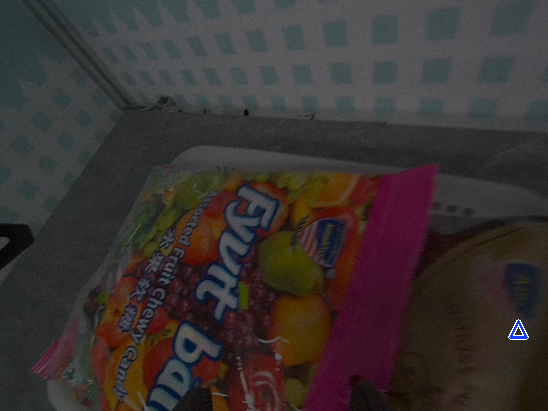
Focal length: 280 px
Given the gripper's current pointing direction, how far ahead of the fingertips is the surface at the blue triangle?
44 mm or so.
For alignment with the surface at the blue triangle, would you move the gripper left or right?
For the surface at the blue triangle, it's right.
